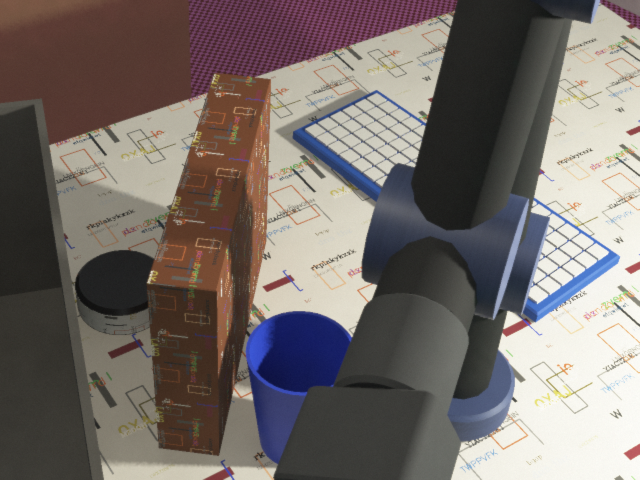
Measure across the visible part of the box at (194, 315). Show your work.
True span: about 33.2 cm
Edges: (165, 448), (247, 76)
Span in pixels = sqrt((247 - 165)^2 + (448 - 76)^2) = 381 px
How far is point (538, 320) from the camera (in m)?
1.079
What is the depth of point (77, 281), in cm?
104.0
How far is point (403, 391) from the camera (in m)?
0.601
